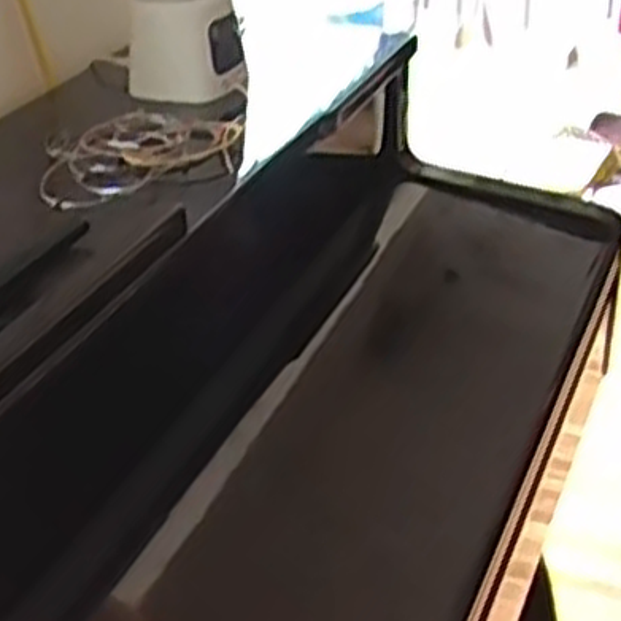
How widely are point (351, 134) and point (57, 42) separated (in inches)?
10.34

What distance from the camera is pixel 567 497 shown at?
1647 millimetres

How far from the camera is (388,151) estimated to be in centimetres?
87.0

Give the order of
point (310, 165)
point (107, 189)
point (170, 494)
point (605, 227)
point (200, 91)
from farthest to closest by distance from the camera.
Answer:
point (170, 494)
point (310, 165)
point (605, 227)
point (200, 91)
point (107, 189)

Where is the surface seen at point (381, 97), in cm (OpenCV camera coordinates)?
(5.6, -16.9, 85.8)

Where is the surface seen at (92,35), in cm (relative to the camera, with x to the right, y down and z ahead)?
(-18.2, -22.8, 87.6)

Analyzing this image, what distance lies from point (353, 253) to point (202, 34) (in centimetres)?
27.3

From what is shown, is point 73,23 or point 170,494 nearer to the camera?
point 73,23

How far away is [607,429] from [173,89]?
128.1cm

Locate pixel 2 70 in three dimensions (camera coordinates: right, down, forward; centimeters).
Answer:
(-22.9, -17.8, 77.2)

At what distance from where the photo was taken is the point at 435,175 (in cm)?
86.6

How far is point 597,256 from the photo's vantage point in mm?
832

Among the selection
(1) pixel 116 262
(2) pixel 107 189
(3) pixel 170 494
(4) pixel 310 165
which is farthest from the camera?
(3) pixel 170 494

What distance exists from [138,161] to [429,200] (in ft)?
1.056

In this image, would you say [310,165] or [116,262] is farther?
[310,165]

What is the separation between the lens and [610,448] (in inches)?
69.62

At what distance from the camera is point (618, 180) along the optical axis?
2357mm

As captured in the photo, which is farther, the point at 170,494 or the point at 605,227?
the point at 170,494

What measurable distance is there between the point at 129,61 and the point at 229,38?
0.255ft

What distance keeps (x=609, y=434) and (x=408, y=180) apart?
106.3 cm

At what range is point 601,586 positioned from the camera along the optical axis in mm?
1514

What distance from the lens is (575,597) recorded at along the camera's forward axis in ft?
4.853

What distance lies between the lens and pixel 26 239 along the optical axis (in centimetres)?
56.5
